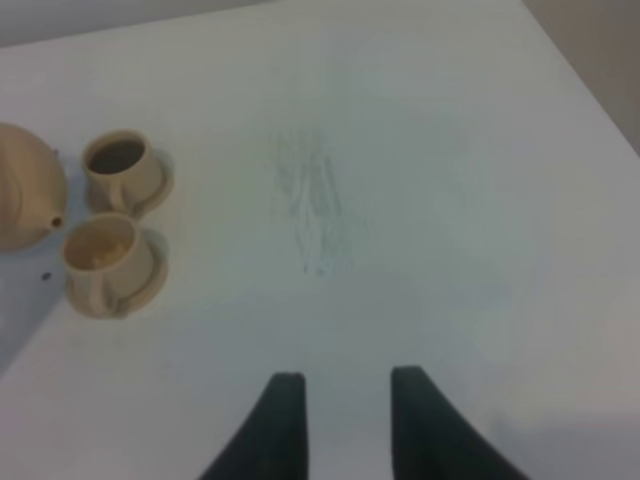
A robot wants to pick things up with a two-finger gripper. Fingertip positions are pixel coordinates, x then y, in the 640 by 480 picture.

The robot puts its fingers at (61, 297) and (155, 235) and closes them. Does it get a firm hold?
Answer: Yes

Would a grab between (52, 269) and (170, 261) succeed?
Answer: Yes

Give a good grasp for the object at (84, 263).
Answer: [[51, 264], [165, 277]]

